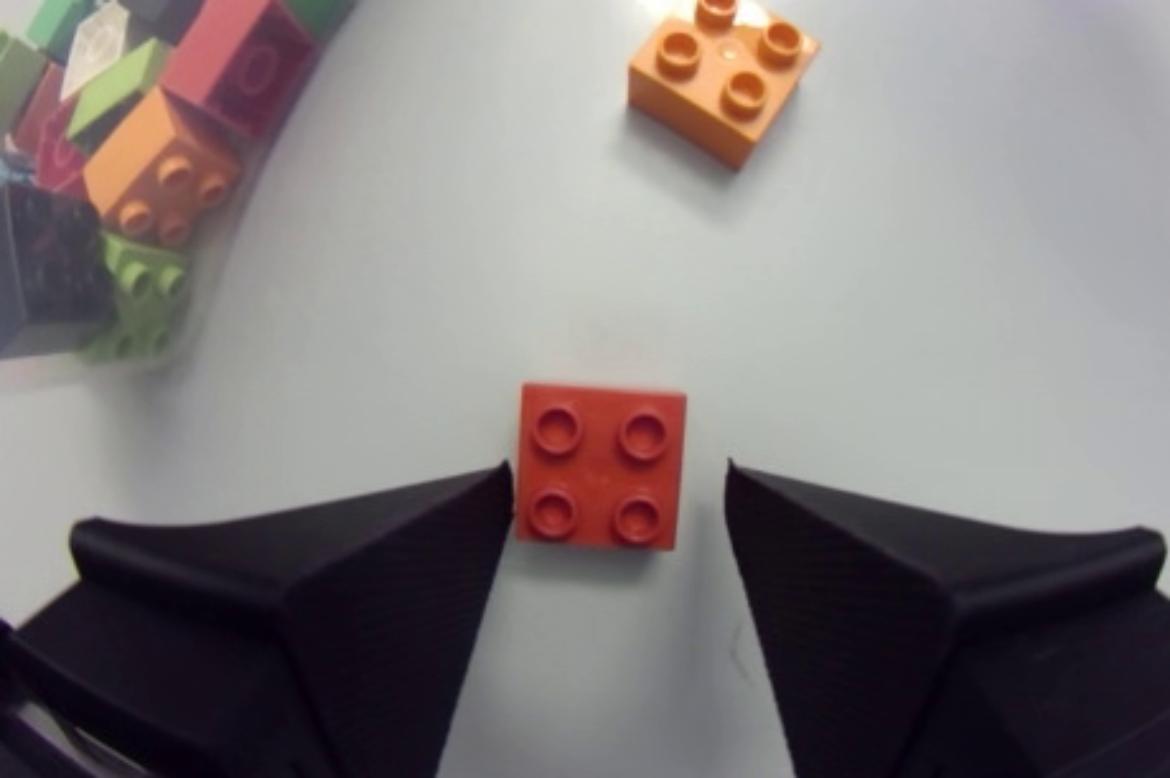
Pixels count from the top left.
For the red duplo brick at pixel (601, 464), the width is 3.2 cm.
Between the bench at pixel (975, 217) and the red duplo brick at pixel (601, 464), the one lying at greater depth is the bench.
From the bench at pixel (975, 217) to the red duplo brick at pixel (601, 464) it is 11.3 cm.
